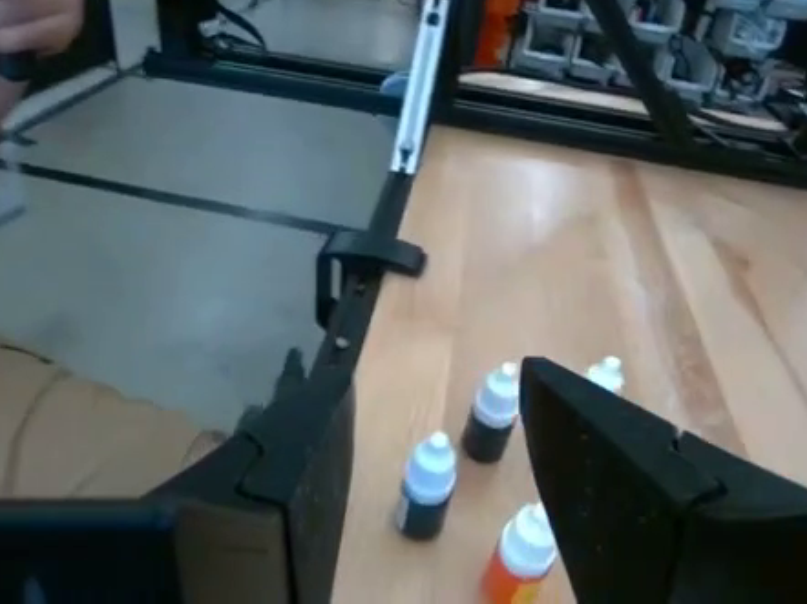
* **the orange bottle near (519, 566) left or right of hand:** right
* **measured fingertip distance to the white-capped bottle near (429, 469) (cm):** 10.2
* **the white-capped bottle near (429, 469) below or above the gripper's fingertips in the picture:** below
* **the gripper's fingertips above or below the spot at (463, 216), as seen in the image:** below
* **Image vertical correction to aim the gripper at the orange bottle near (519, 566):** down
